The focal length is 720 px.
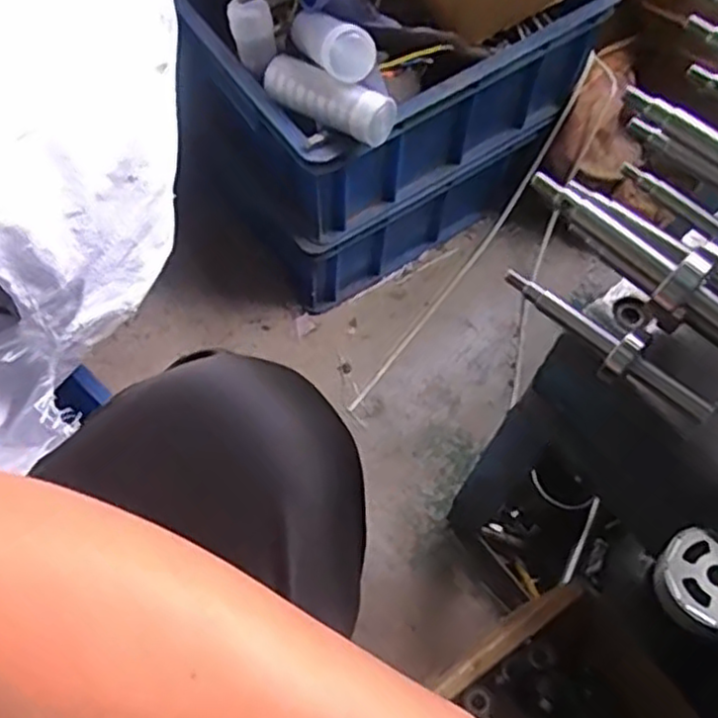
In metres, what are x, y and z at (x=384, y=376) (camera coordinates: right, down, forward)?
(0.031, 0.021, 0.886)

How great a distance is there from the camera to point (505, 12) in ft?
2.50

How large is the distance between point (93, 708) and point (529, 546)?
60.4cm

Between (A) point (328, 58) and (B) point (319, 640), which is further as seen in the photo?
(A) point (328, 58)

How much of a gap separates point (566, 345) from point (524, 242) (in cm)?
54.6

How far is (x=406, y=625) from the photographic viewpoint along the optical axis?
2.494 feet

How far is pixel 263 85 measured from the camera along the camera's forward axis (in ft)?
2.24

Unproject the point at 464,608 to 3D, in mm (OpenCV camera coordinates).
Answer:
(110, 261, 756)

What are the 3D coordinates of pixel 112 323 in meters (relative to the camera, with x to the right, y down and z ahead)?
(-0.217, -0.031, 0.634)

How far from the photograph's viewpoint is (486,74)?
2.336 ft

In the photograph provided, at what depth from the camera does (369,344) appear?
90.2cm

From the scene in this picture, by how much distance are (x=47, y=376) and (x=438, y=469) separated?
434 mm

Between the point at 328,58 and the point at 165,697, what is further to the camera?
the point at 328,58

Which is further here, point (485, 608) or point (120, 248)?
point (485, 608)

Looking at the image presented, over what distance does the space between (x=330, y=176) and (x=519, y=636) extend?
44.9cm

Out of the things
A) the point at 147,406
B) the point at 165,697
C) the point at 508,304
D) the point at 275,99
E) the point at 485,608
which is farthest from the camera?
the point at 508,304

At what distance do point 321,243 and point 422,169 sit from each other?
144 millimetres

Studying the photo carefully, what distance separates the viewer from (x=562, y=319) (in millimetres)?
370

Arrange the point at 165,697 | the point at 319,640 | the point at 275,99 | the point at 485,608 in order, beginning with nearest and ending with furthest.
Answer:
the point at 165,697
the point at 319,640
the point at 275,99
the point at 485,608

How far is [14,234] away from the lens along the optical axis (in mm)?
524

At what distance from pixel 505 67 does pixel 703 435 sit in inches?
20.86

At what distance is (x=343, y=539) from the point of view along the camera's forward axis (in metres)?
0.36

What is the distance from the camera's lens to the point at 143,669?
9.33 inches
